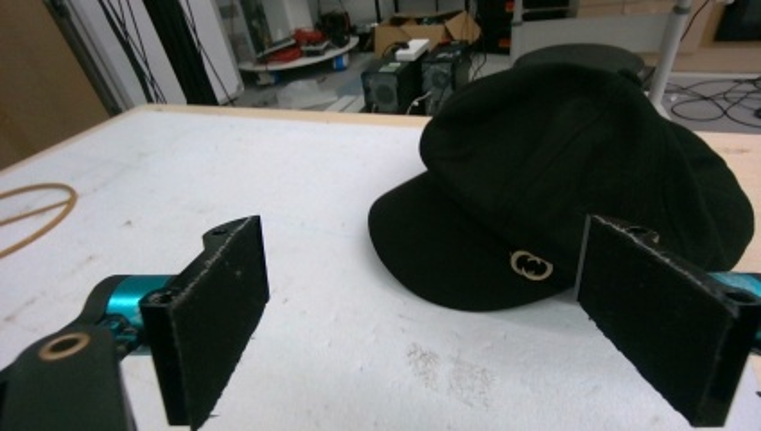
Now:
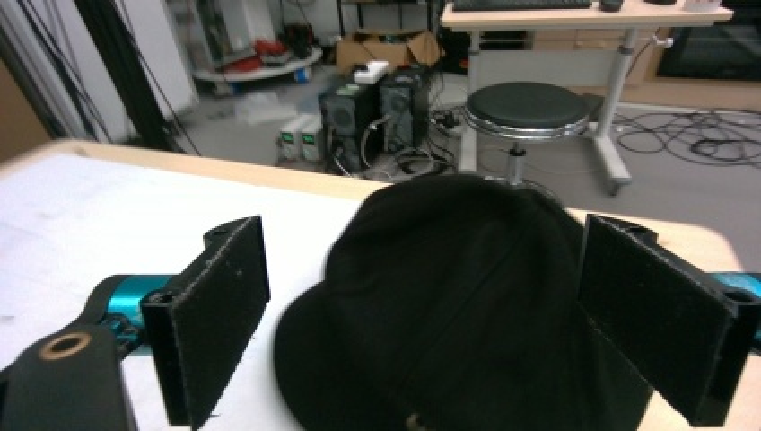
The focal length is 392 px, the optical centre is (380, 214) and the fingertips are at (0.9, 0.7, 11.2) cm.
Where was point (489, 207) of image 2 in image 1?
[575, 85]
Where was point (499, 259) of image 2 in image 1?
[591, 121]
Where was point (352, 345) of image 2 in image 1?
[457, 193]
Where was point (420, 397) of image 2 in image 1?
[528, 223]
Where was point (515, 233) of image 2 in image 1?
[603, 102]
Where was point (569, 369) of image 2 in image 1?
[667, 206]
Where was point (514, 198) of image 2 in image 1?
[599, 74]
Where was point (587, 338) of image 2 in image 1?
[685, 180]
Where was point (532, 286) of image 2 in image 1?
[625, 140]
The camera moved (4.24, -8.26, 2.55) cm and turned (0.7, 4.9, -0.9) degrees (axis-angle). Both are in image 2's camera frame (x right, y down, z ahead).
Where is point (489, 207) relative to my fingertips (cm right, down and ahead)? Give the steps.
Match in image 1: (575, 85)
Lens distortion: small
Corrected for the turn = (575, 85) rotated by (-0.7, -4.9, 0.9) degrees = (536, 98)
Shift in y = 98 - 207 = -109 px
Pixels from centre = 98 - 214 = -116 px
Depth = (focal length × move down - pixels from centre × move ahead) / shift = (392 × (-8.26) - (-116) × 2.55) / (-109) = (-3237.92 - (-295.8)) / (-109) = -2942.12 / (-109) = 27.0 cm
Right of the camera = (x - centre x) × depth / focal length = (489 - 380) × 27.0 / 392 = 7.5 cm
Down from the camera = (y - centre y) × depth / focal length = (207 - 214) × 27.0 / 392 = -0.5 cm
Offset = (right, down, depth) - fingertips = (7.5, -0.5, 27.0) - (0.9, 0.7, 11.2) = (6.6, -1.2, 15.8) cm
Would the fingertips close on that exact spot? no
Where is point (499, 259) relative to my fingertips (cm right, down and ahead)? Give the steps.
Match in image 1: (591, 121)
Lens distortion: small
Corrected for the turn = (591, 121) rotated by (-0.7, -4.9, 0.9) degrees = (550, 133)
Shift in y = 133 - 259 = -126 px
Pixels from centre = 133 - 214 = -81 px
Depth = (focal length × move down - pixels from centre × move ahead) / shift = (392 × (-8.26) - (-81) × 2.55) / (-126) = (-3237.92 - (-206.55)) / (-126) = -3031.37 / (-126) = 24.1 cm
Right of the camera = (x - centre x) × depth / focal length = (499 - 380) × 24.1 / 392 = 7.3 cm
Down from the camera = (y - centre y) × depth / focal length = (259 - 214) × 24.1 / 392 = 2.8 cm
Offset = (right, down, depth) - fingertips = (7.3, 2.8, 24.1) - (0.9, 0.7, 11.2) = (6.4, 2.1, 12.9) cm
Would the fingertips close on that exact spot? no
